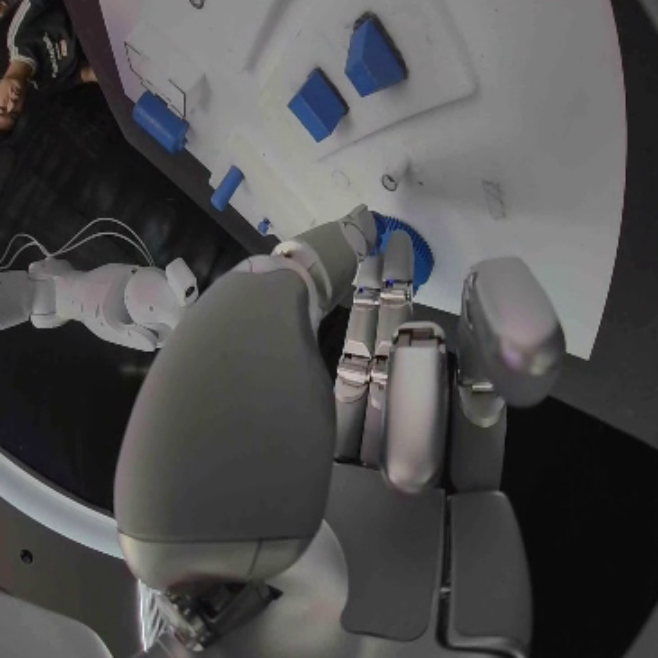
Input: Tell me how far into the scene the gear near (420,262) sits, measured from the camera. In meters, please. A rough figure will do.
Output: roughly 0.16 meters
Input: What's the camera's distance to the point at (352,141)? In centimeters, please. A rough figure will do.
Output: roughly 11 centimeters
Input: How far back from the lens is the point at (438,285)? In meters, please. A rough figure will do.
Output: roughly 0.20 meters
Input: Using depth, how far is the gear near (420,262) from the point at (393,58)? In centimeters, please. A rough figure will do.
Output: roughly 11 centimeters
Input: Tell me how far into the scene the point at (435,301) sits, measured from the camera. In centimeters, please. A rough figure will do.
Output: roughly 22 centimeters
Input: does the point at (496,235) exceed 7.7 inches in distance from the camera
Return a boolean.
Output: false
